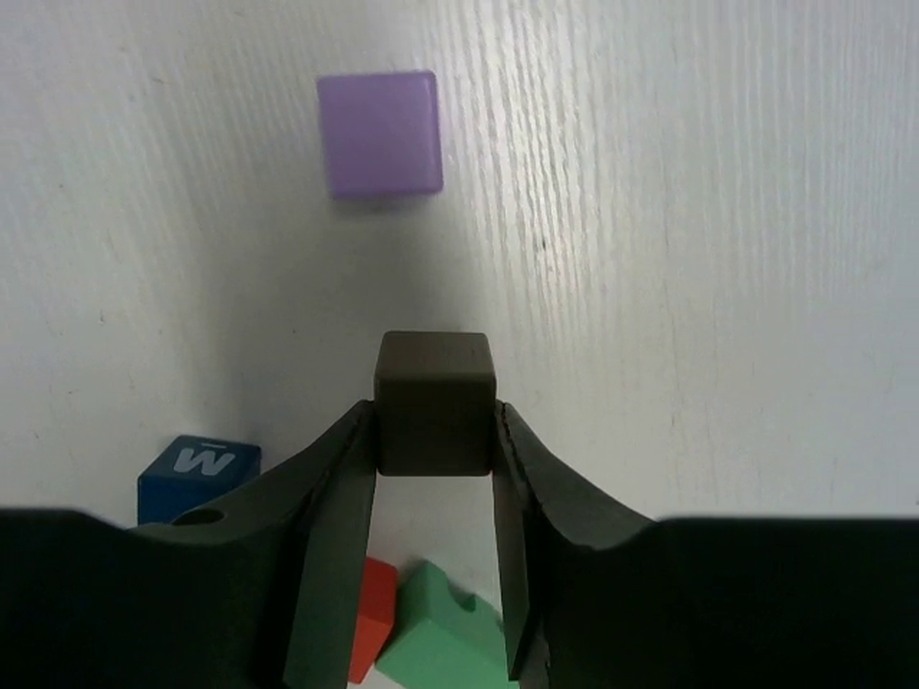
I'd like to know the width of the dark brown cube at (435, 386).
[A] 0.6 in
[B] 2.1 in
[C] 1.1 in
[C]
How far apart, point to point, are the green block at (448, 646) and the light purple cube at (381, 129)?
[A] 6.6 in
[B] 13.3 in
[A]
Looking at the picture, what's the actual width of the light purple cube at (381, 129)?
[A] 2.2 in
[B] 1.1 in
[B]
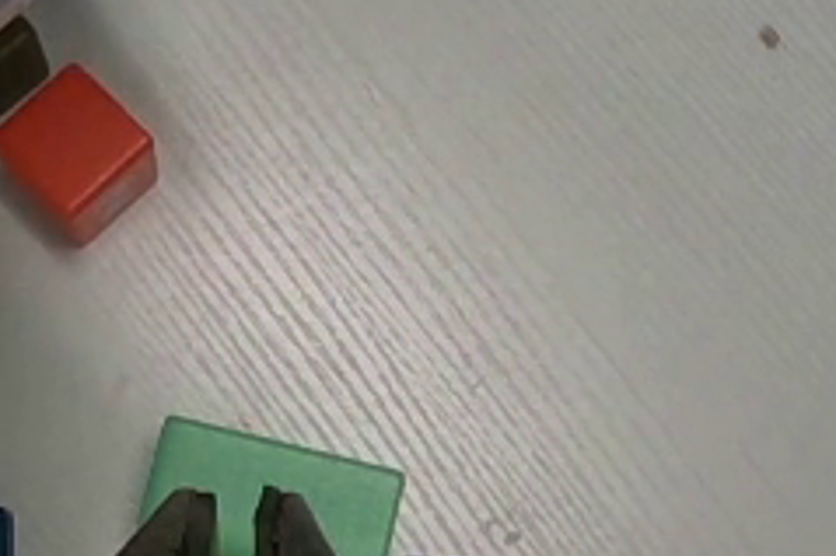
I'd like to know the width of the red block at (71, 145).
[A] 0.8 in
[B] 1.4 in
[B]
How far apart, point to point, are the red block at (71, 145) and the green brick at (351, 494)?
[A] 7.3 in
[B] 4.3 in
[B]
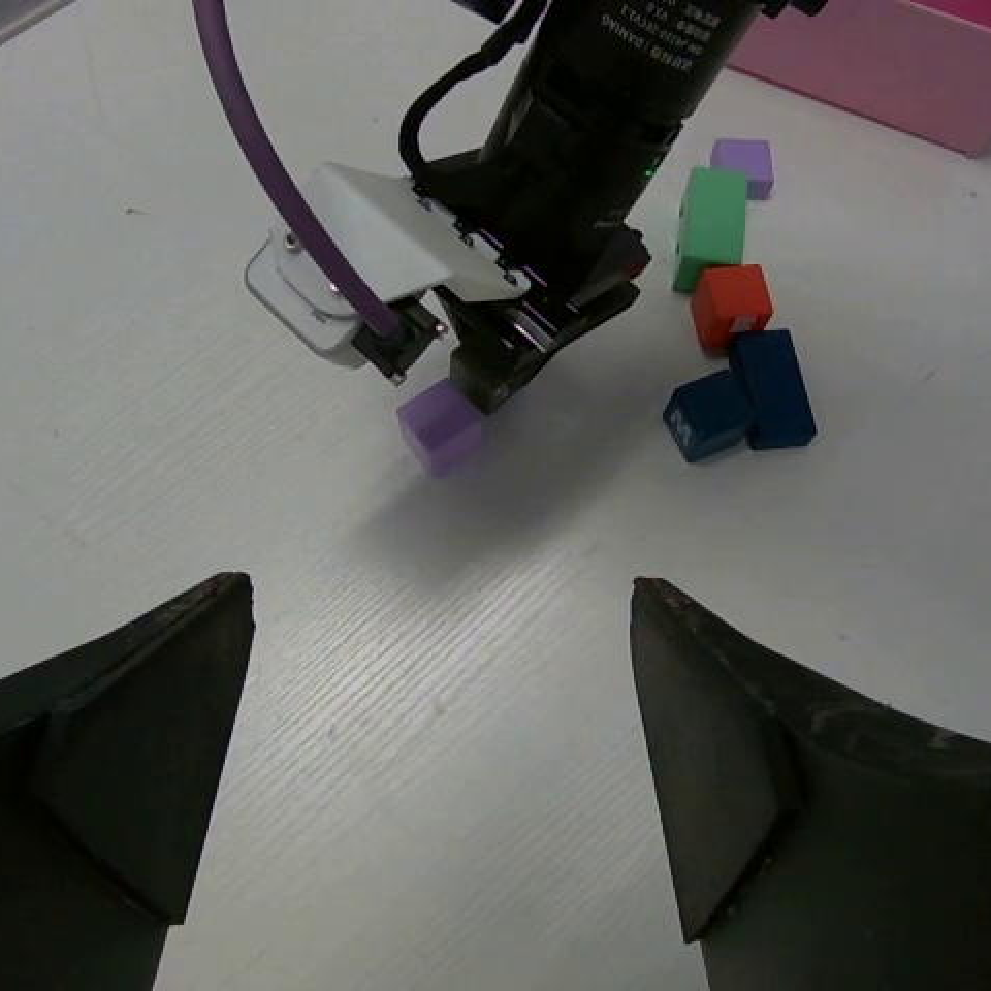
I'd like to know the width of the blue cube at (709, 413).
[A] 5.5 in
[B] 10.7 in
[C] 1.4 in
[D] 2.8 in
[C]
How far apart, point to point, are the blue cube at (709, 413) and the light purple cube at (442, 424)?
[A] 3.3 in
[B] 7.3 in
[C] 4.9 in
[C]
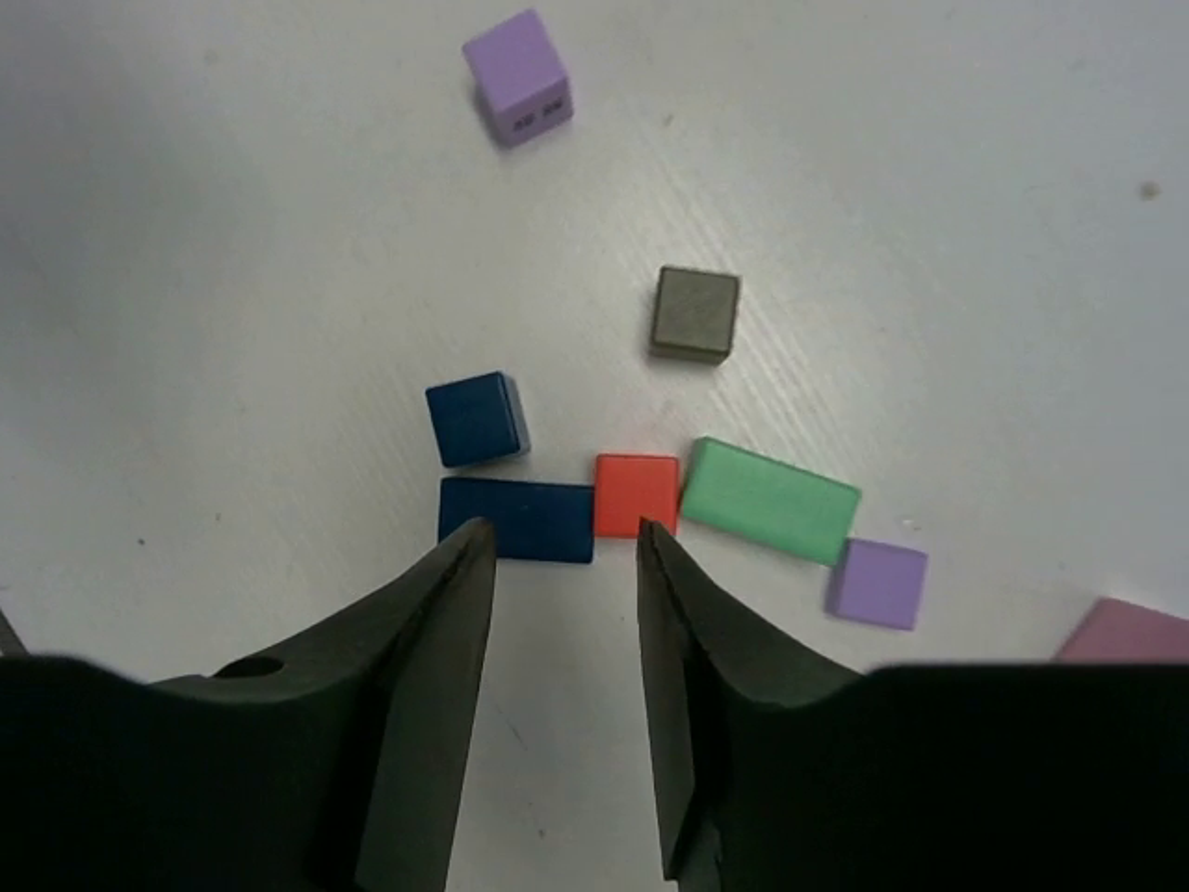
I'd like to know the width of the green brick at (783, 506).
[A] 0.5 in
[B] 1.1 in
[B]
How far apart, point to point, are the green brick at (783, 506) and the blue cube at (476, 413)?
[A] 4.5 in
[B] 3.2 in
[A]
